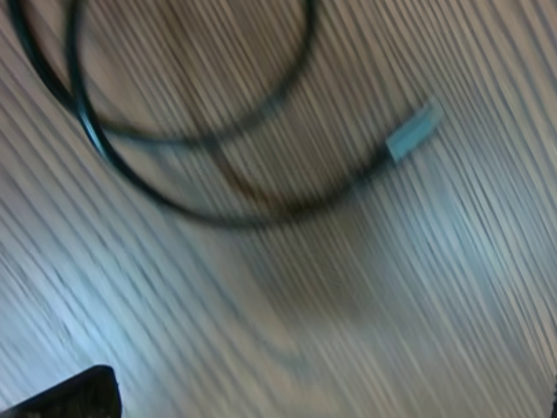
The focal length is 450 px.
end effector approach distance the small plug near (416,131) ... 0.114 meters
